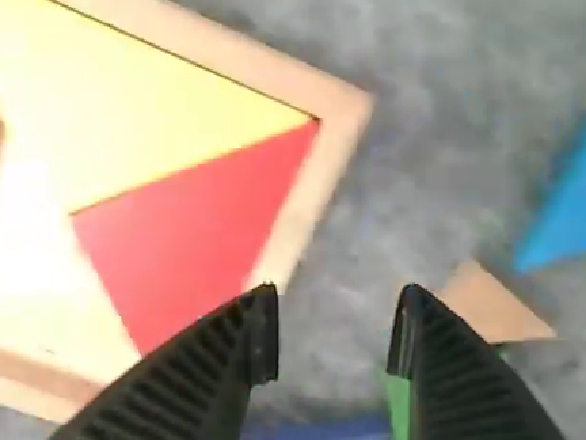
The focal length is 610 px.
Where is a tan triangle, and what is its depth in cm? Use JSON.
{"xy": [490, 307], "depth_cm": 17.8}
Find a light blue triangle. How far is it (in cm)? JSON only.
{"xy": [581, 198], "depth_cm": 16.4}
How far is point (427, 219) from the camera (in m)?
0.173
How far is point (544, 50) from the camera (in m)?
0.158
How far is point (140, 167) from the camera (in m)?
0.158
